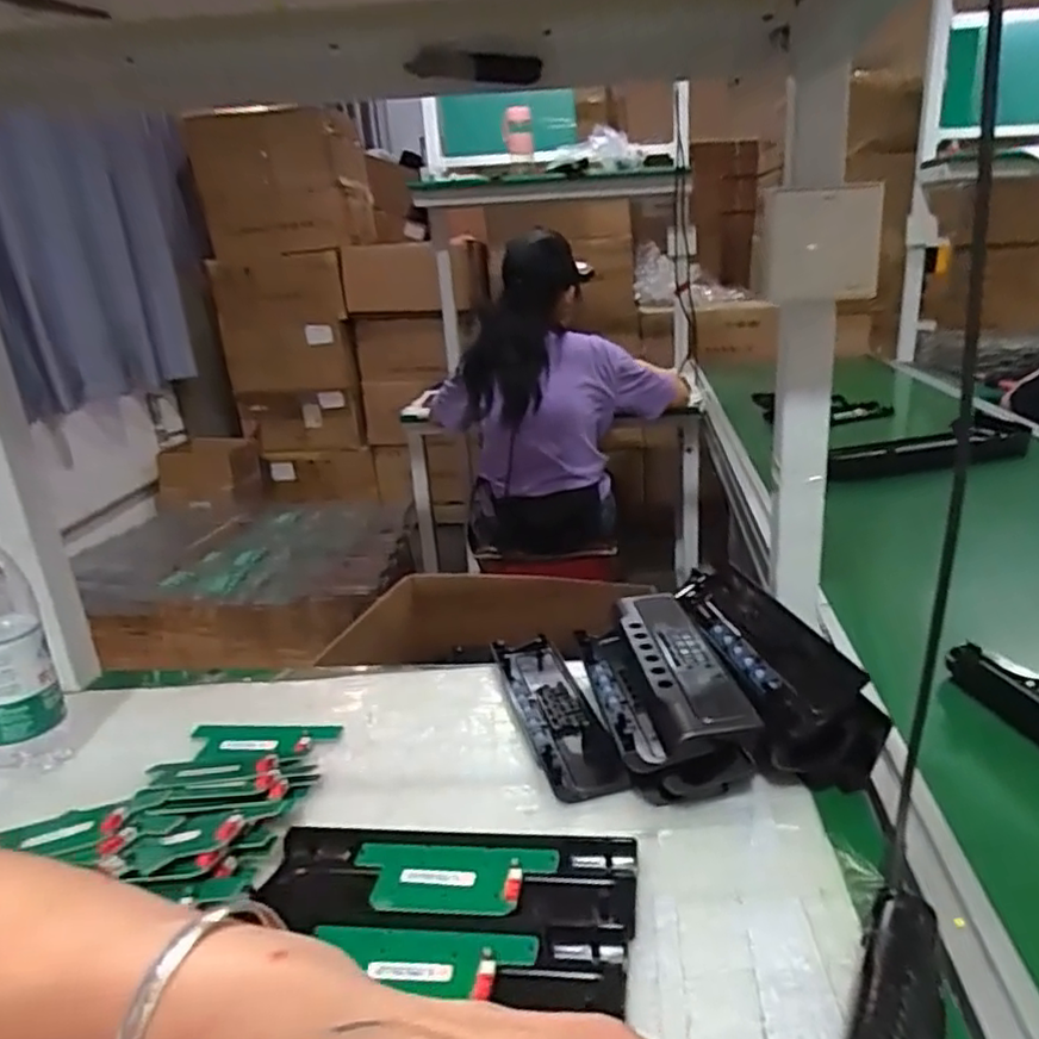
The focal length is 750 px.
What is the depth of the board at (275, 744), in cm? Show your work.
Opposite edges: (192, 739), (339, 739)
True size ≈ 13.2 cm
Size in the image = 339 - 192 = 147 px
Distance from the camera = focal length * true size / size in the image = 750 * 13.2 / 147 = 67.3 cm
